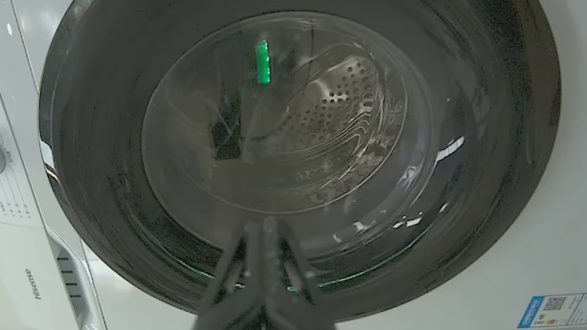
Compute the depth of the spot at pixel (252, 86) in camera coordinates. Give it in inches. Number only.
18.7
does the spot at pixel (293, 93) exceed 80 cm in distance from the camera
no
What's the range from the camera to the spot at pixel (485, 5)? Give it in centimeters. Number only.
40.4
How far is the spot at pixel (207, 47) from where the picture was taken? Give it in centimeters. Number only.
41.8
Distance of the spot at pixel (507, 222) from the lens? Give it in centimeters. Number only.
53.1
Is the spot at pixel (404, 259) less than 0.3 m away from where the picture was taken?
no
